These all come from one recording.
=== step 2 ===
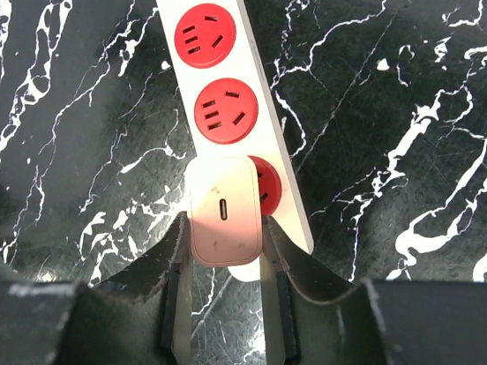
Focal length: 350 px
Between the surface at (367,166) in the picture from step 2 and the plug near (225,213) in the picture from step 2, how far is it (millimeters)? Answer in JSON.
{"answer_mm": 105}

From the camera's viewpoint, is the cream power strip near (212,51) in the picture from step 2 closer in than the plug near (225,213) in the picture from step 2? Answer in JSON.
{"answer": false}

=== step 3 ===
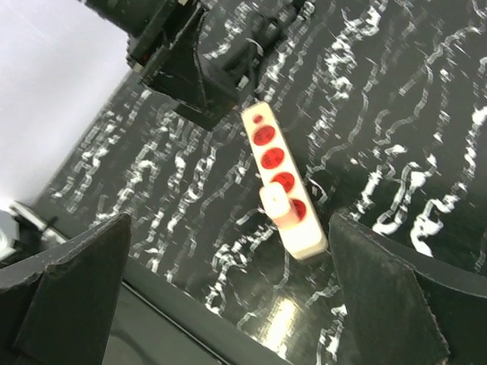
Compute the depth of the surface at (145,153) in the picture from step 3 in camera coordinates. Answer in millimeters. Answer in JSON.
{"answer_mm": 651}

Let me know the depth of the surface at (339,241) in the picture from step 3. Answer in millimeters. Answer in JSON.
{"answer_mm": 137}

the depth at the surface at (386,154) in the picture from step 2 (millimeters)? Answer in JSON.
{"answer_mm": 197}

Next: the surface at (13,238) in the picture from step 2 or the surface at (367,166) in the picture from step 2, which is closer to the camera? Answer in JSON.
{"answer": "surface at (367,166) in the picture from step 2"}

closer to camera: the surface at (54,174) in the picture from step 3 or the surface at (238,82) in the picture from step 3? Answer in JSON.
{"answer": "surface at (238,82) in the picture from step 3"}

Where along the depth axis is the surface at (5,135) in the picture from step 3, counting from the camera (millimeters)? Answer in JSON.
{"answer_mm": 708}

